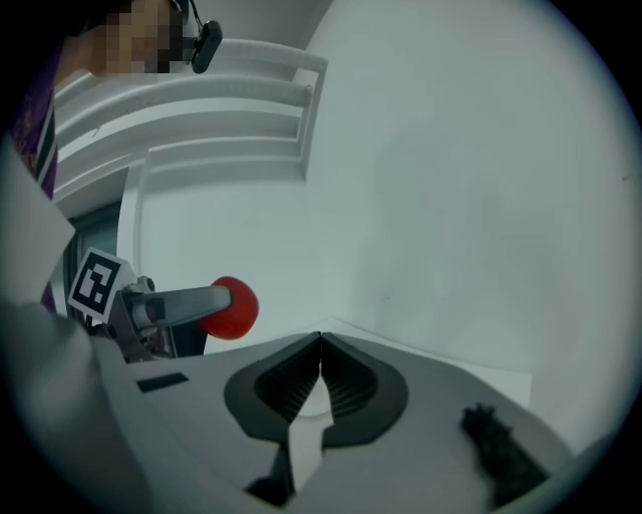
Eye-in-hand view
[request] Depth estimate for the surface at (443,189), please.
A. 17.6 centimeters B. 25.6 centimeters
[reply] B
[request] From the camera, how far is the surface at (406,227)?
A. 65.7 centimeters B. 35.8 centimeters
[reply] B
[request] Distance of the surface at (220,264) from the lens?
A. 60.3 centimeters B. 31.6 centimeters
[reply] A
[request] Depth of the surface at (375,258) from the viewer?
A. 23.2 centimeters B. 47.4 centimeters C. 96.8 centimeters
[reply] B
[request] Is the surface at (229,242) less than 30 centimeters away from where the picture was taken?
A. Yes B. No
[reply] B
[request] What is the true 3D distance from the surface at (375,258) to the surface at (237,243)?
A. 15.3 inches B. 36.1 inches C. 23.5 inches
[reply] C
